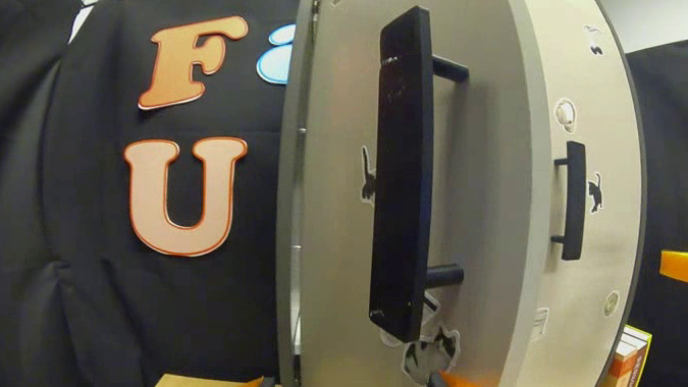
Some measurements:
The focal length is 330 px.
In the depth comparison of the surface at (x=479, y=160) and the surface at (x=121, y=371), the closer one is the surface at (x=479, y=160).
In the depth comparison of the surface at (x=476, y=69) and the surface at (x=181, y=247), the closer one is the surface at (x=476, y=69).
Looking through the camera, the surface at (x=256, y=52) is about 73.8 centimetres away.
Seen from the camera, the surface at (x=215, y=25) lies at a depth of 72.5 centimetres.
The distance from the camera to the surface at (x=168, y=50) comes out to 70.0 centimetres.
